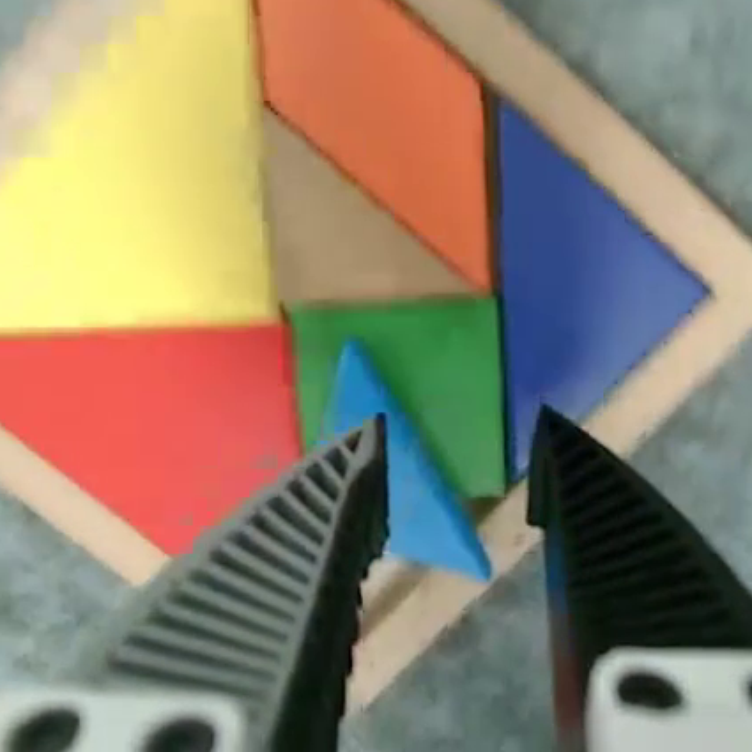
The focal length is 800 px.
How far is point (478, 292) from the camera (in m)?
0.139
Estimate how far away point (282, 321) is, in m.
0.142
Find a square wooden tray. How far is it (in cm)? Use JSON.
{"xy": [740, 298], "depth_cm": 13.6}
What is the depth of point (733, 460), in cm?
14.5
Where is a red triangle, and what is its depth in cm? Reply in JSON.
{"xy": [138, 409], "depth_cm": 14.8}
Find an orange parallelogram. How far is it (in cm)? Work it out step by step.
Position in the image: (370, 80)
Edge pixels: (319, 151), (428, 30)
Span in pixels = √((428 - 319)² + (151 - 30)²) = 163 px
True span ≈ 2.7 cm
Distance = focal length × true span / span in pixels = 800 × 2.7 / 163 = 13.3 cm
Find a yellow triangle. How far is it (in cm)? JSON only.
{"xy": [124, 204], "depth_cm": 13.9}
